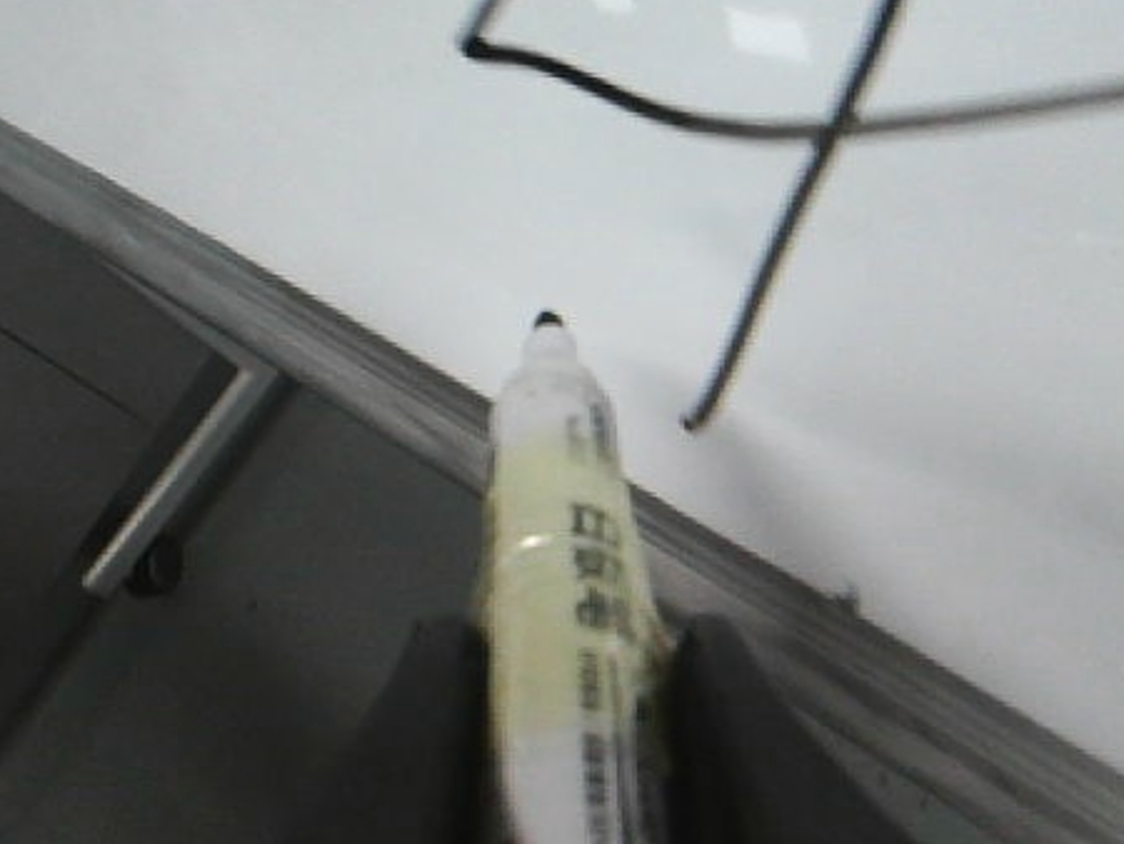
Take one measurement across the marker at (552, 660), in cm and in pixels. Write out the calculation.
Physical span ≈ 1.4 cm
Endpoints: (489, 663), (662, 656)
Span in the image = √((662 - 489)² + (663 - 656)²) = 173 px
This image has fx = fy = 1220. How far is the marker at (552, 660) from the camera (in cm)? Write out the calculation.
Distance from the camera = focal length × physical span / span in the image = 1220 × 1.4 / 173 = 9.9 cm
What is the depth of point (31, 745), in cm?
133.5
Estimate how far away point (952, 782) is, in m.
0.20
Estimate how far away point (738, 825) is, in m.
0.08
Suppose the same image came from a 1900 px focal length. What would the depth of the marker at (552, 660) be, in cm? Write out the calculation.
Distance from the camera = focal length × physical span / span in the image = 1900 × 1.4 / 173 = 15.4 cm
